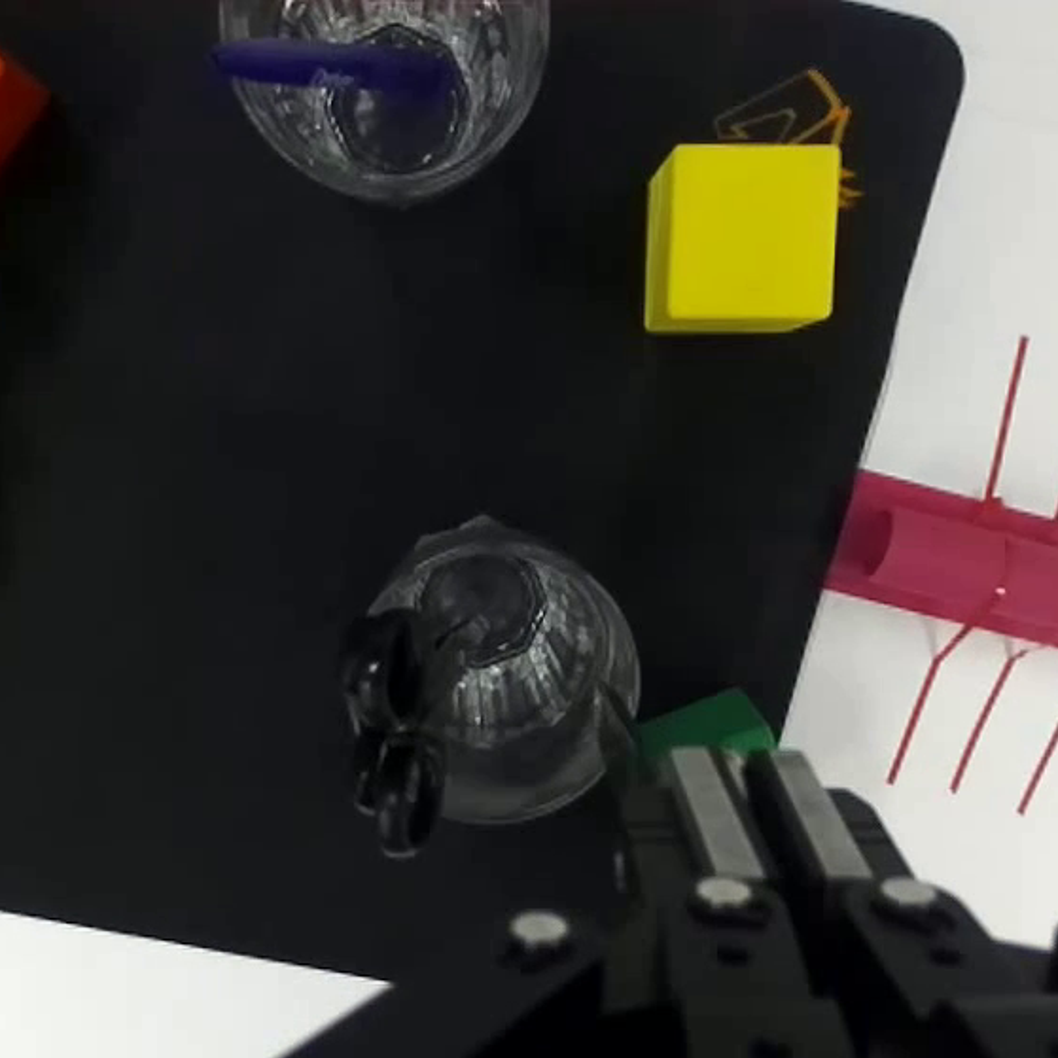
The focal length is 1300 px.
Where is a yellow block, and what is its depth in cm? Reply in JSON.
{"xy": [750, 245], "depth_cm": 38.5}
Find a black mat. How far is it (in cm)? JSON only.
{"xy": [108, 566], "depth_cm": 45.5}
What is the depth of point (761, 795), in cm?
16.1
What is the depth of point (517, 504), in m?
0.455
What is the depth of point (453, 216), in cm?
43.0
